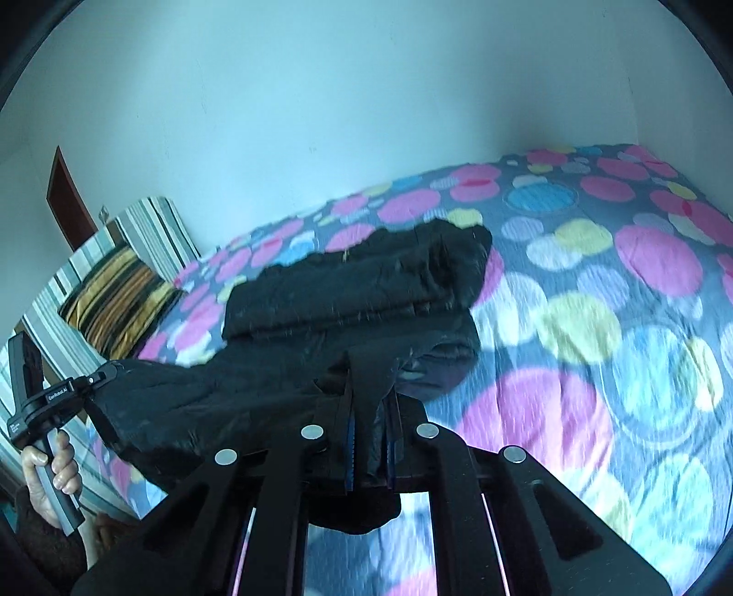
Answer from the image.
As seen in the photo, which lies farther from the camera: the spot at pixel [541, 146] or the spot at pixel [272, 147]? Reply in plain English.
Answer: The more distant is the spot at pixel [272, 147].
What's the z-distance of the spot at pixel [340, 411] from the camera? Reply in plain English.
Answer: I'd estimate 8.8 cm.
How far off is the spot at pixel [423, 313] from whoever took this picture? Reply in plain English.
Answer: Maybe 32.4 cm.
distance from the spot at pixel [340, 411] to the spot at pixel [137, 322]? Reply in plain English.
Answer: Just about 103.1 cm.
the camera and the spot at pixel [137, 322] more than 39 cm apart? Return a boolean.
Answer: True
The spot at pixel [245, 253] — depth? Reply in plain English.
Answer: Close to 86.3 cm.
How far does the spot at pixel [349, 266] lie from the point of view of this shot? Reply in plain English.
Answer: Roughly 43.8 cm.
